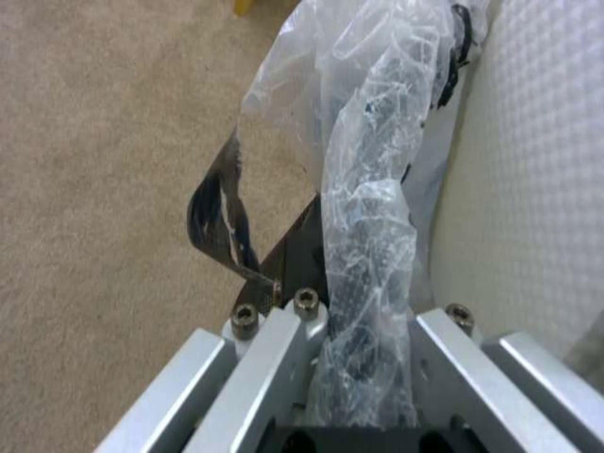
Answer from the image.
the depth at the point at 60,206 (inches)? A rough figure will do.

About 18 inches.

What's the depth to the point at 358,41 (inches)? A rough figure will do.

About 5 inches.

Estimate how far from the lens the point at 272,344 is. Answer in inches. A rough figure will do.

About 3 inches.

Depth estimate for the point at 30,113, please. Answer in inches. A rough figure will do.

About 20 inches.

